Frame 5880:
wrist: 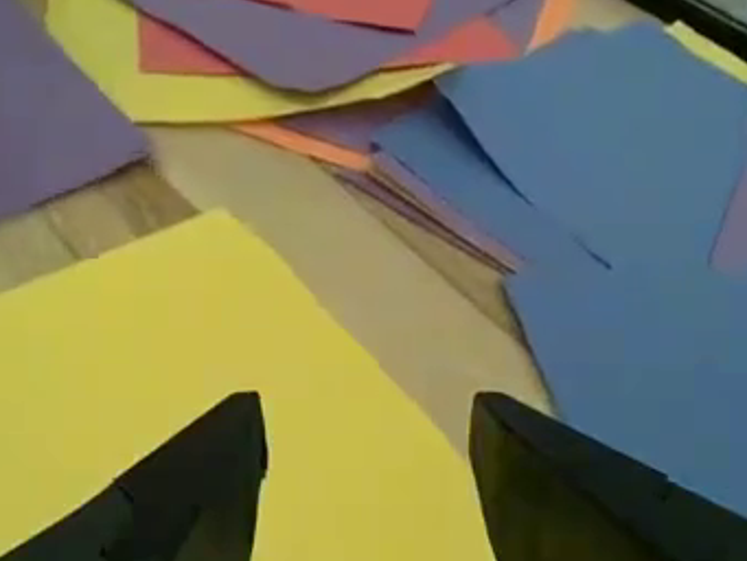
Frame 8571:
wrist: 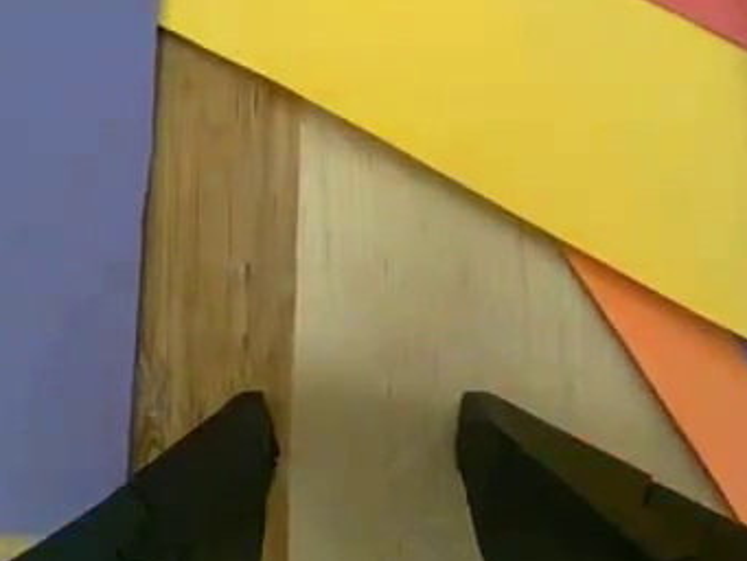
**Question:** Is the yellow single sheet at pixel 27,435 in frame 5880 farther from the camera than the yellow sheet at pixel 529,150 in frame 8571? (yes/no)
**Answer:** Yes

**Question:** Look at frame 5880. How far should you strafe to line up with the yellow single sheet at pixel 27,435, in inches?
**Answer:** 4.2 inches left

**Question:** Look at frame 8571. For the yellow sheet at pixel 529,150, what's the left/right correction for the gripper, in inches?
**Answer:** 1.0 inches right

